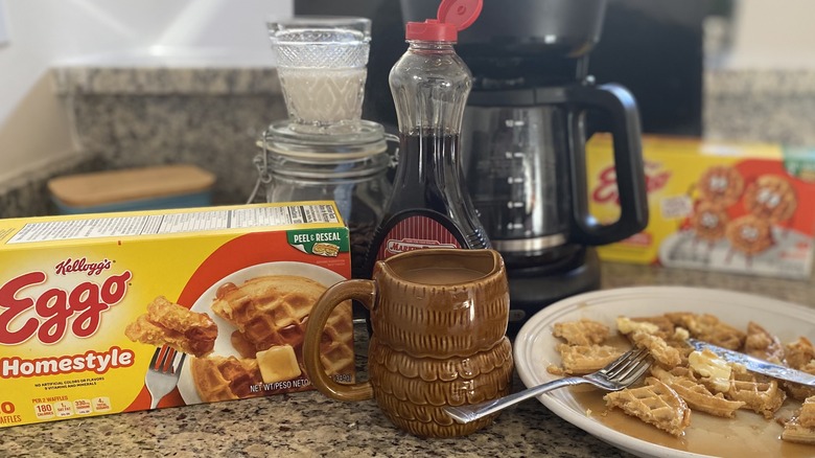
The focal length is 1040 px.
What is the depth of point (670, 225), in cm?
98.1
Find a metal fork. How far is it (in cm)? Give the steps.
Pixel: (599, 380)
Edge pixels: (450, 415), (651, 361)
Size in pixels = √((651 − 450)² + (415 − 361)²) = 208 px
Actual size ≈ 14.1 cm
Distance from the camera = focal length × actual size / size in pixels = 1040 × 14.1 / 208 = 70.5 cm
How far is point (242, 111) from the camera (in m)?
1.080
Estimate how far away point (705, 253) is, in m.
0.979
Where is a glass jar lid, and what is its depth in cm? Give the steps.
Pixel: (326, 153)
Edge pixels: (264, 152), (390, 155)
Size in pixels = √((390 − 264)² + (155 − 152)²) = 126 px
Actual size ≈ 9.6 cm
Distance from the camera = focal length × actual size / size in pixels = 1040 × 9.6 / 126 = 79.2 cm
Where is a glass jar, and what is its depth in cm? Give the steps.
Pixel: (331, 175)
Edge pixels: (264, 135), (383, 206)
Size in pixels = √((383 − 264)² + (206 − 135)²) = 139 px
Actual size ≈ 10.7 cm
Distance from the camera = focal length × actual size / size in pixels = 1040 × 10.7 / 139 = 80.1 cm
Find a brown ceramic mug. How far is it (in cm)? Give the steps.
Pixel: (426, 337)
Edge pixels: (324, 393), (508, 293)
Size in pixels = √((508 − 324)² + (393 − 293)²) = 209 px
Actual size ≈ 13.4 cm
Distance from the camera = focal length × actual size / size in pixels = 1040 × 13.4 / 209 = 66.7 cm
